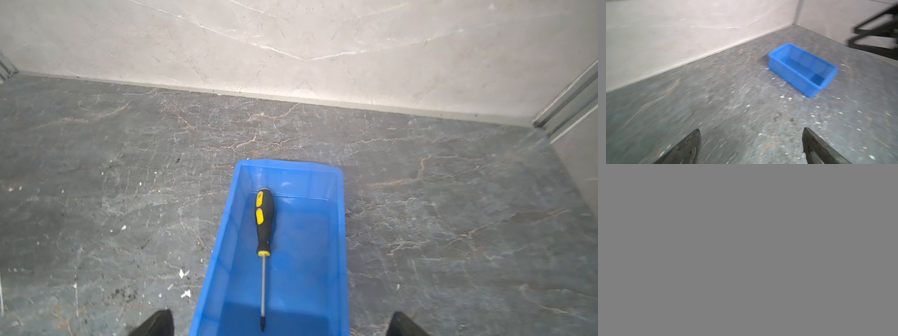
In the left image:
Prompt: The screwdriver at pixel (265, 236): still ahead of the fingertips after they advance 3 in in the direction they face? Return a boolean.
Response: true

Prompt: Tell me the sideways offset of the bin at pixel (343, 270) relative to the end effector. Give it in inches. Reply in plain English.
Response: With respect to the gripper tips, the lateral displacement of the bin at pixel (343, 270) is 2 in right.

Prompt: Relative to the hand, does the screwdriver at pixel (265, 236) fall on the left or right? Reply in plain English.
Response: Relative to the gripper, the screwdriver at pixel (265, 236) is on the left.

